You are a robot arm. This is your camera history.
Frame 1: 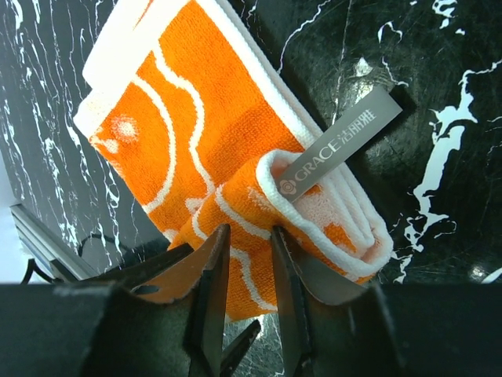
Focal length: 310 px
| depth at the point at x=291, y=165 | 123 mm |
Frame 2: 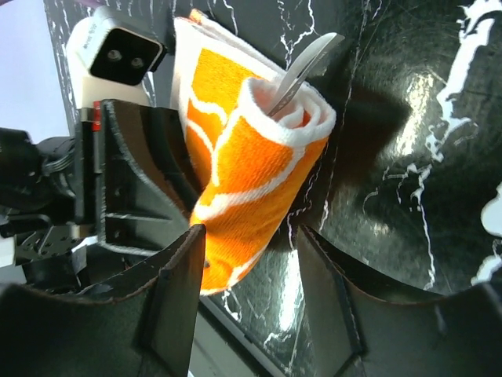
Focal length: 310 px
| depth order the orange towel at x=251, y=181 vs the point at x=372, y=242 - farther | the point at x=372, y=242 |
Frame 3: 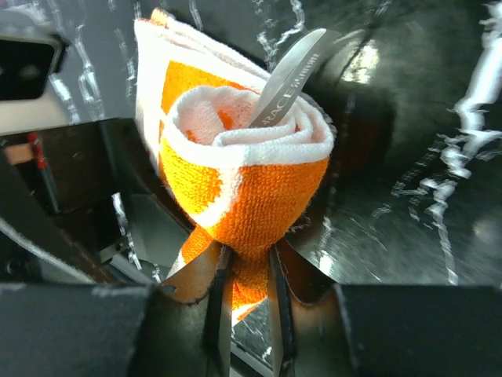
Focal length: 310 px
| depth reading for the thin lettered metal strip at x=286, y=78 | 116 mm |
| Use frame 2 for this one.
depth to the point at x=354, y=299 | 67 mm |
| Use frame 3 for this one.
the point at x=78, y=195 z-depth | 182 mm |
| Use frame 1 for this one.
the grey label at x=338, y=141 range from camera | 116 mm |
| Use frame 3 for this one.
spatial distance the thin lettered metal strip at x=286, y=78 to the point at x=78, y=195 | 142 mm |
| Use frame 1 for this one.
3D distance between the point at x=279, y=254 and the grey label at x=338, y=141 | 48 mm |
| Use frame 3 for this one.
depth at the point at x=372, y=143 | 126 mm |
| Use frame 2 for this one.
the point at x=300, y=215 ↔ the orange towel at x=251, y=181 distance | 67 mm |
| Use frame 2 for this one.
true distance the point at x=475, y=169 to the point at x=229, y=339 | 268 mm |
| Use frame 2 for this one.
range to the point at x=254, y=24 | 176 mm |
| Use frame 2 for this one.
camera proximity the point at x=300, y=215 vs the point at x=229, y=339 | the point at x=300, y=215 |
